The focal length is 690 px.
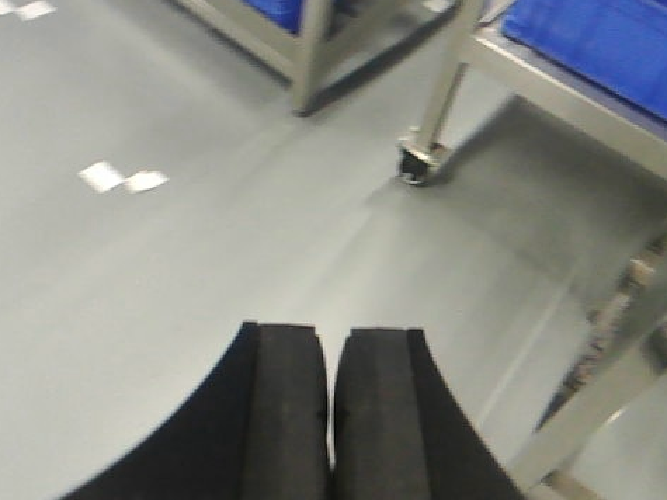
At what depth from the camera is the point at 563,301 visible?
4.411 ft

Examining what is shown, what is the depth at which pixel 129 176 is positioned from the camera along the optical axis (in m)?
1.348

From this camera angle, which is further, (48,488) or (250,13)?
(250,13)

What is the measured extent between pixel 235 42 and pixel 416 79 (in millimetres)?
459

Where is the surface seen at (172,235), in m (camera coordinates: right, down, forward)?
(-0.294, -0.027, 1.255)

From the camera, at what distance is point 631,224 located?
1.478 metres

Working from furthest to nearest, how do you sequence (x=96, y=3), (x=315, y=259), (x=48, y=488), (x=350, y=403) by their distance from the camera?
1. (x=96, y=3)
2. (x=315, y=259)
3. (x=48, y=488)
4. (x=350, y=403)

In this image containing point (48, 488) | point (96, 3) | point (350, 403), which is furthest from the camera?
point (96, 3)

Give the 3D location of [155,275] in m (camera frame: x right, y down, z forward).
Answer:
(-0.307, 0.045, 1.186)

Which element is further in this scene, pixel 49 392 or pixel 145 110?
pixel 145 110

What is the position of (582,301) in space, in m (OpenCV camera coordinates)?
(0.475, 0.097, 1.354)

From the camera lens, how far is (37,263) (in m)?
1.164

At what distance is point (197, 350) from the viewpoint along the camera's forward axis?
1151 millimetres

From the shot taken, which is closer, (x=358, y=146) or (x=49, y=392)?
(x=49, y=392)

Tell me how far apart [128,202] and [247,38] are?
48.6 centimetres

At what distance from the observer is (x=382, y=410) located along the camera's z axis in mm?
107

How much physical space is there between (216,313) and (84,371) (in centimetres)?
23.0

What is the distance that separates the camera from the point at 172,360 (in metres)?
1.127

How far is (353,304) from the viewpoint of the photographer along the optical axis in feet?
4.092

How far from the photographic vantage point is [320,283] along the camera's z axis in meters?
1.253

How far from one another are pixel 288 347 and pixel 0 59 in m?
1.660

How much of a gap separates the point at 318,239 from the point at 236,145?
29.9 cm

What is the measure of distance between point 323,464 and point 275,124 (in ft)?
4.750
